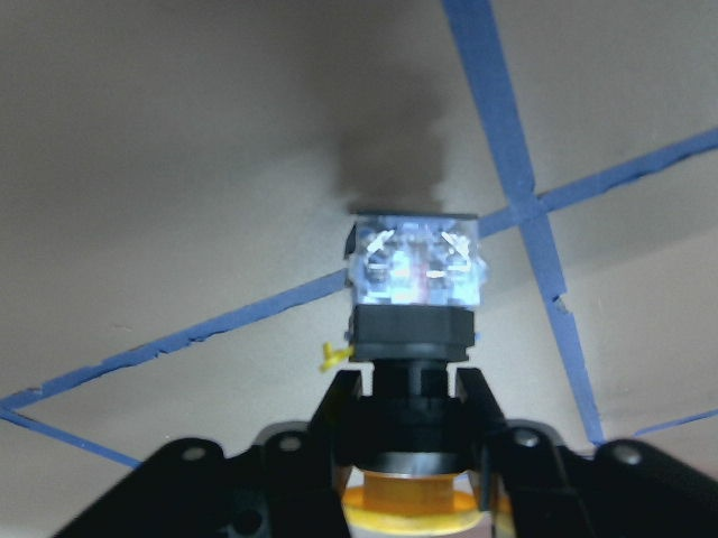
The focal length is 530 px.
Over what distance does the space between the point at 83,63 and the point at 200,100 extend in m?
0.03

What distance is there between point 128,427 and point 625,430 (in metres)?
0.29

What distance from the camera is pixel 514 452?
0.346 ft

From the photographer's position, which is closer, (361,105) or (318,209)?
(361,105)

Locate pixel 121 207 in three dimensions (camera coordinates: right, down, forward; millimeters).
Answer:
(-74, -18, 158)

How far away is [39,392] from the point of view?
229mm

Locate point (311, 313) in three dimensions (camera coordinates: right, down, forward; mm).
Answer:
(-22, 18, 206)

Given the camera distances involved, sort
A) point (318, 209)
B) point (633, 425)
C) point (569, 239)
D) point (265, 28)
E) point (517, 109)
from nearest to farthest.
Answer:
1. point (265, 28)
2. point (517, 109)
3. point (318, 209)
4. point (569, 239)
5. point (633, 425)

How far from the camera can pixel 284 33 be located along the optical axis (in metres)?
0.12

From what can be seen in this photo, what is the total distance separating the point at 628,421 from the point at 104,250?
30.7cm

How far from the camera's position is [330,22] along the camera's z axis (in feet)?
0.40

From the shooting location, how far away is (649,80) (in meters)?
0.14

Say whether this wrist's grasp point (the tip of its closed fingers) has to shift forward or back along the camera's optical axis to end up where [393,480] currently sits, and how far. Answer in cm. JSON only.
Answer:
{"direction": "back", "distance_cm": 3.2}

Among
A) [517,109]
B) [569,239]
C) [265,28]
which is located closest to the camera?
[265,28]

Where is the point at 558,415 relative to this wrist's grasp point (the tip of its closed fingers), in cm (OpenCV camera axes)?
(9.9, 4.7, 14.5)

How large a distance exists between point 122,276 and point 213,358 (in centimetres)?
5.9

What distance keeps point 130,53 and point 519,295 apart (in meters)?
0.16

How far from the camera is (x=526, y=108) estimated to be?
146 millimetres

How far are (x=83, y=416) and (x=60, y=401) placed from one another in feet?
0.05

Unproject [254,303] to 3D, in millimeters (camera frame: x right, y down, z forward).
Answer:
(-43, 13, 198)

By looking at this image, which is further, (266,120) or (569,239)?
(569,239)

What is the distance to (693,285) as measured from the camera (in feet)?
0.72

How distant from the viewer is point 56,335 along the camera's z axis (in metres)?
0.20

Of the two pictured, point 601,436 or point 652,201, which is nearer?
point 652,201

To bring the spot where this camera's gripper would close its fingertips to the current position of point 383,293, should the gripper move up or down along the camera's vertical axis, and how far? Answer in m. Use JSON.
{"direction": "up", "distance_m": 0.032}

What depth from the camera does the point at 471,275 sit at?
13.5 centimetres

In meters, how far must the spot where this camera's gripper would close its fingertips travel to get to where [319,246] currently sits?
0.06
